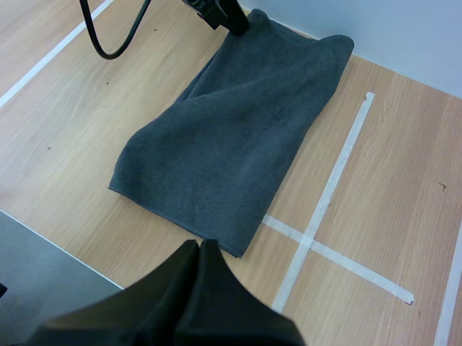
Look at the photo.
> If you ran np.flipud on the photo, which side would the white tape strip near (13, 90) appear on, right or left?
left
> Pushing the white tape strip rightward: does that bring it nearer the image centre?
yes
